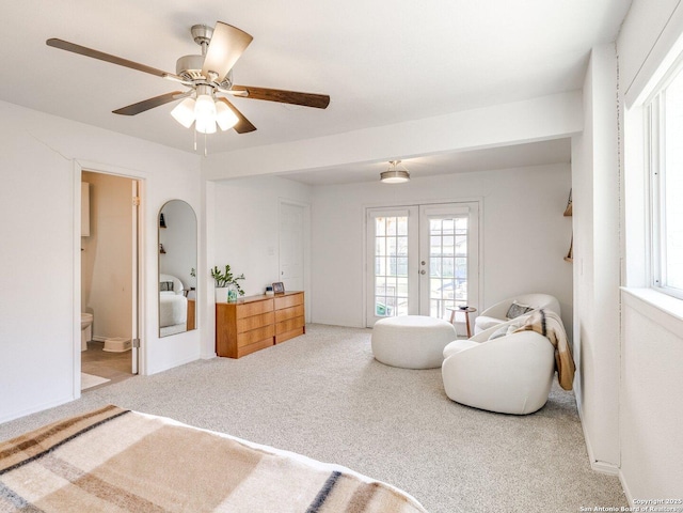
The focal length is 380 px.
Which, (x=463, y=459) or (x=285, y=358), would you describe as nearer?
(x=463, y=459)

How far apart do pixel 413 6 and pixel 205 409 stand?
304cm

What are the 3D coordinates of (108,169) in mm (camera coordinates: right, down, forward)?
(-2202, -821, 3545)

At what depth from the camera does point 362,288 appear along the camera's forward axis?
621 centimetres

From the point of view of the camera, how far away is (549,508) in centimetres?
183

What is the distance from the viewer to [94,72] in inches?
93.8

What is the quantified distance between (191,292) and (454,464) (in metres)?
3.35

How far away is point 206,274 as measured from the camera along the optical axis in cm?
447

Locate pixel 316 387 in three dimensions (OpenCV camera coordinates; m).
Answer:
(-0.23, 1.21, 3.47)

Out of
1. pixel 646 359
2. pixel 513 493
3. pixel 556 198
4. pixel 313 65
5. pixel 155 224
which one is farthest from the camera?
pixel 556 198

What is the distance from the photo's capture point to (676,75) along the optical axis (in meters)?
1.46

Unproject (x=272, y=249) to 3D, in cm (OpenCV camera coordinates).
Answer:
(-104, -10, 567)

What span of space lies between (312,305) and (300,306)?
3.30 ft

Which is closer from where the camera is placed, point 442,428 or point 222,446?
point 222,446

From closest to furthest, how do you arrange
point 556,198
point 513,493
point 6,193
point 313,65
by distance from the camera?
point 513,493 → point 313,65 → point 6,193 → point 556,198

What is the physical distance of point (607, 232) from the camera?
2076 millimetres

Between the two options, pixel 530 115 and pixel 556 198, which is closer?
pixel 530 115

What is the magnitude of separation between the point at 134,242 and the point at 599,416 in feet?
13.9

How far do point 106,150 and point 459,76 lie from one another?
317cm

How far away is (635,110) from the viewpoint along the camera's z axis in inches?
73.7

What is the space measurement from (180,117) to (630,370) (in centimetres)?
270

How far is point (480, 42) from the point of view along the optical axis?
207 cm

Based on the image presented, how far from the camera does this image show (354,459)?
2270mm
